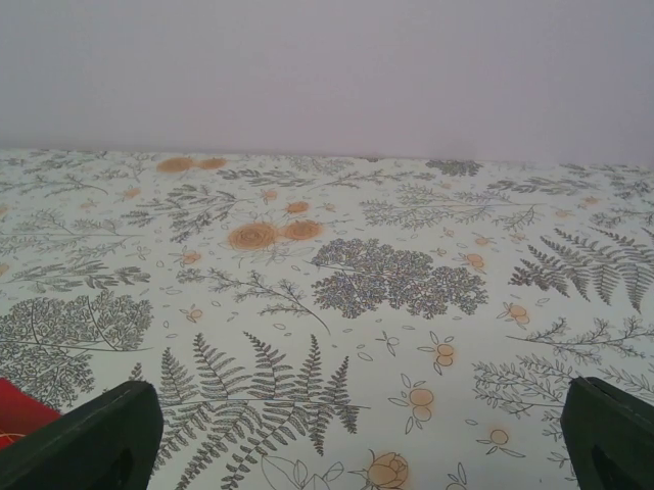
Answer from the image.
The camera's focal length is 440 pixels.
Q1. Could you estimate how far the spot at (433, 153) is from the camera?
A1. About 470 millimeters

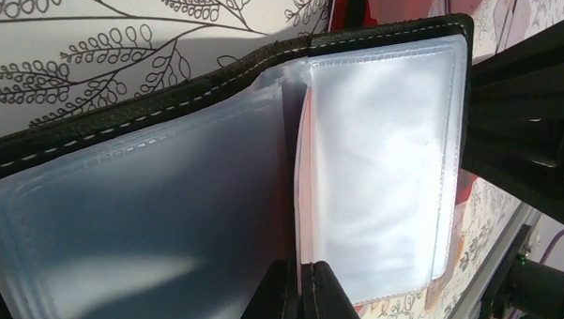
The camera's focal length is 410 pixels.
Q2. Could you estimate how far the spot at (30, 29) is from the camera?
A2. About 65 millimeters

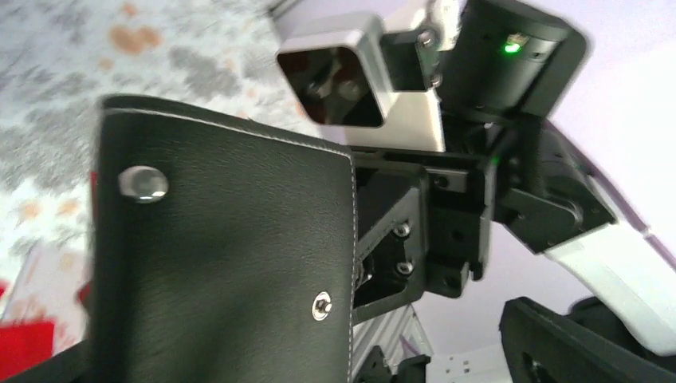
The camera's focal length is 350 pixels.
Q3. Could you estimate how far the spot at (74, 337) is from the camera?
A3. About 291 millimeters

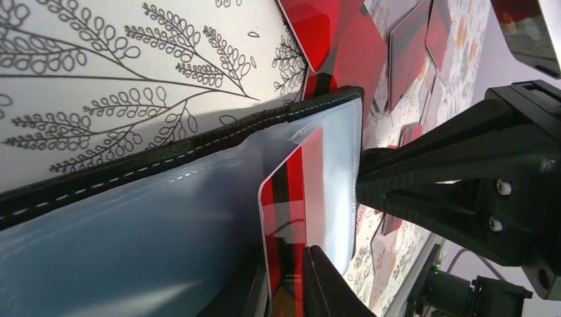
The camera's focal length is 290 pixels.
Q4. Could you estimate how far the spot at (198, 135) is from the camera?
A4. About 78 millimeters

